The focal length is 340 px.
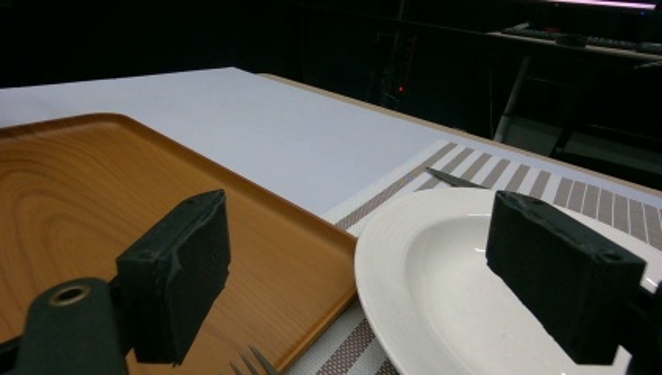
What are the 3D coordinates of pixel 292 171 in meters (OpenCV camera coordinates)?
(-0.038, -0.016, 0.345)

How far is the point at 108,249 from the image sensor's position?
0.708ft

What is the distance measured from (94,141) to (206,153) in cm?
11.5

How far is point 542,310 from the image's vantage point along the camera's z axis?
72 millimetres

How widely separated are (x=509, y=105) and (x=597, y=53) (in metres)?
0.600

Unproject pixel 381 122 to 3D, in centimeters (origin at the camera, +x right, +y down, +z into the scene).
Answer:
(7.7, -9.6, 50.9)

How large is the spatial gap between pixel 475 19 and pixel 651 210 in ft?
5.444

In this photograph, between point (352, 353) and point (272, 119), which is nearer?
point (352, 353)

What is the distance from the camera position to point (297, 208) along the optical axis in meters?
0.260

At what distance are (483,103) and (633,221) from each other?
66.87 inches

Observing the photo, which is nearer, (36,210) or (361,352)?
(361,352)

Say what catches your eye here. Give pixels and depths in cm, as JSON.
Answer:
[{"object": "plate", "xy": [445, 288], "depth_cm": 21.1}]

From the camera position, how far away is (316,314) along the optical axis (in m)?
0.188

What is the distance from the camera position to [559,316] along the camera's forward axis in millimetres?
67

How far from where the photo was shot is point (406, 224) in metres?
0.227

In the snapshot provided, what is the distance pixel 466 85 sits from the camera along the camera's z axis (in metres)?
1.831

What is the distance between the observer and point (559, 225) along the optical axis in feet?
0.228
